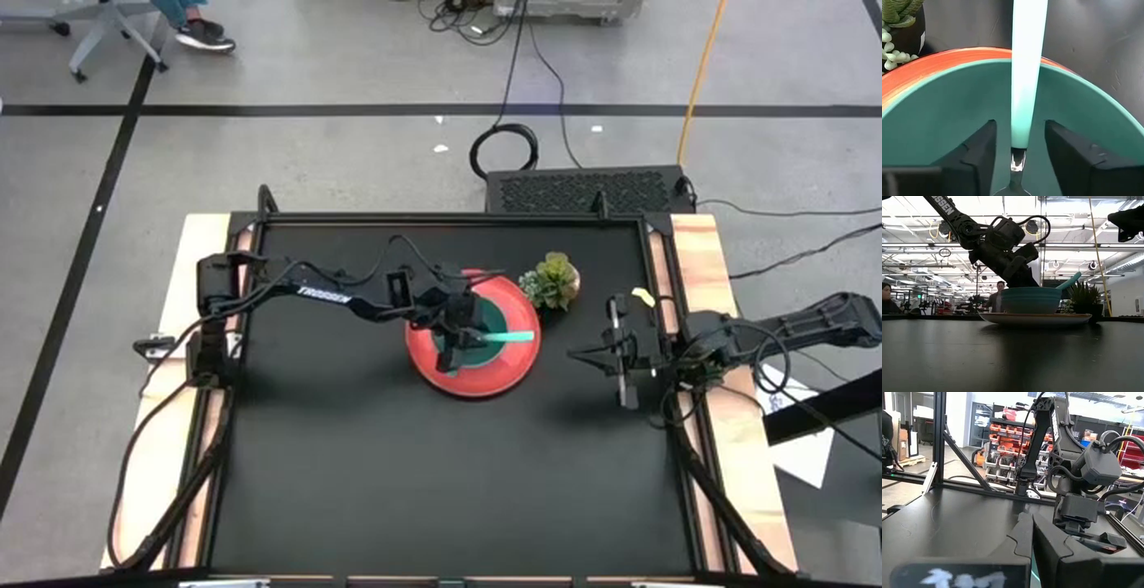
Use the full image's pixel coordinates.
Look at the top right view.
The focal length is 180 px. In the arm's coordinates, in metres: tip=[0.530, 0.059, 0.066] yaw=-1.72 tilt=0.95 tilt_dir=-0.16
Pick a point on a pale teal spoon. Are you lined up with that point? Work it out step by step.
Pale teal spoon: pixel (1028, 62)
Where the gripper would land if lowered straight down: (1022, 129)
Error right in the image ≈ 0.001 m
Error up in the image ≈ 0.016 m
Image right, in the arm's axes = (cos(yaw), sin(yaw)) = (cos(-1.72), sin(-1.72)) = (-0.149, -0.989)
Image up, in the arm's axes = (-sin(yaw), cos(yaw)) = (0.989, -0.149)
Move = error right * image right + error up * image up = 0.001 * (-0.149, -0.989) + 0.016 * (0.989, -0.149) = (0.016, -0.003) m
Target = tip + move = (0.530, 0.059) + (0.016, -0.003) = (0.546, 0.056) m
Distance to move = sqrt(0.016^2 + (-0.003)^2) = 0.016 m
Lined up (within 0.02 m)? 0.016 < 0.02, so yes
